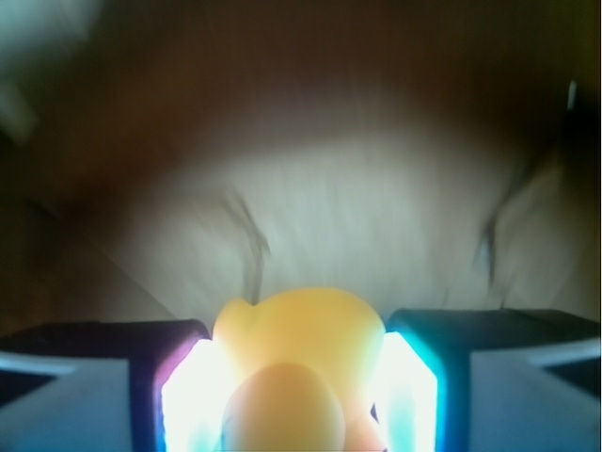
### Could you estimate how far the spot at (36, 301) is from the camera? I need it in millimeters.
Around 141 mm.

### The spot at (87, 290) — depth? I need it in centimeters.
Around 13.9 cm.

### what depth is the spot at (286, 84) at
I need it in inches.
Around 4.7 in.

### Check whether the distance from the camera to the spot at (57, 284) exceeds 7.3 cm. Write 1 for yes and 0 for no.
1

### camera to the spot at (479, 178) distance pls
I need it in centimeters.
Around 13.2 cm.

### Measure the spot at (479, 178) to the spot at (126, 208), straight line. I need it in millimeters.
Around 159 mm.

